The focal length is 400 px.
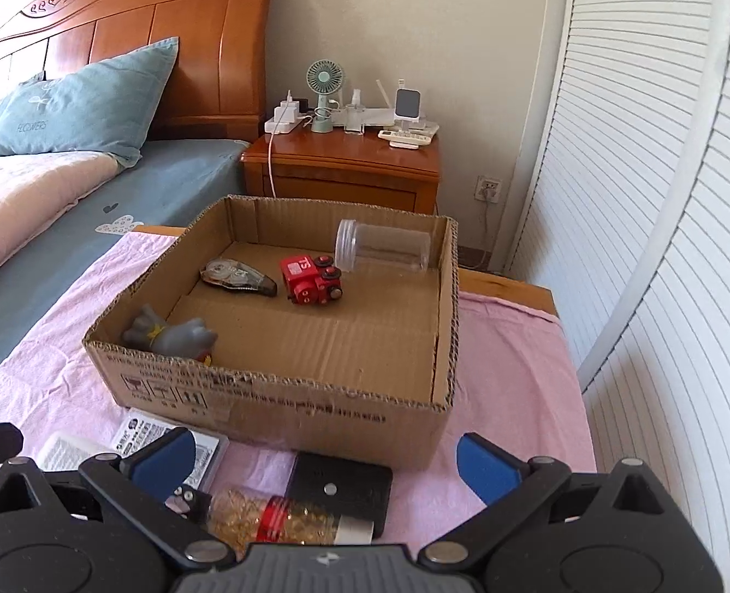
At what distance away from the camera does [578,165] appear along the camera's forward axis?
2.819ft

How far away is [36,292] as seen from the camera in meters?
0.507

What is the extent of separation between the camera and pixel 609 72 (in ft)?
2.177

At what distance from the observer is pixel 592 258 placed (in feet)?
2.488

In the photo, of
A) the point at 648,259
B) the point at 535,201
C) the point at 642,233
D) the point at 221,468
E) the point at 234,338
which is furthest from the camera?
the point at 535,201

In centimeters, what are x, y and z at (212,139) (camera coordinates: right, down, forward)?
(-43.1, -46.7, 106.4)

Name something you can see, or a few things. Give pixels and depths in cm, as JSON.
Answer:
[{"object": "box", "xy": [287, 397], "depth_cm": 22.6}, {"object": "black case", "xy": [342, 492], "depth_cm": 24.1}]

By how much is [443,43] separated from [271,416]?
1.197 metres

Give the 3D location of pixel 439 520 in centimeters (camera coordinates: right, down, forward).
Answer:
(5.2, 14.5, 23.5)

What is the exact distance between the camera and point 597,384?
1.961 feet

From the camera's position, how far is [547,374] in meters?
0.347

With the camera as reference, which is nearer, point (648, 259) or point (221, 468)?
point (221, 468)

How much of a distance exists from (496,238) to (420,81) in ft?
1.978

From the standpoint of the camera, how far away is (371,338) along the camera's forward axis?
13.46 inches

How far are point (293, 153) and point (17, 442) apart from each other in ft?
2.992

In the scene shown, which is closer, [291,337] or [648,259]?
[291,337]

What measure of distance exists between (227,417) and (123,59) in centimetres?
115.4

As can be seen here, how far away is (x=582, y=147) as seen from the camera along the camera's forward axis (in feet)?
2.739
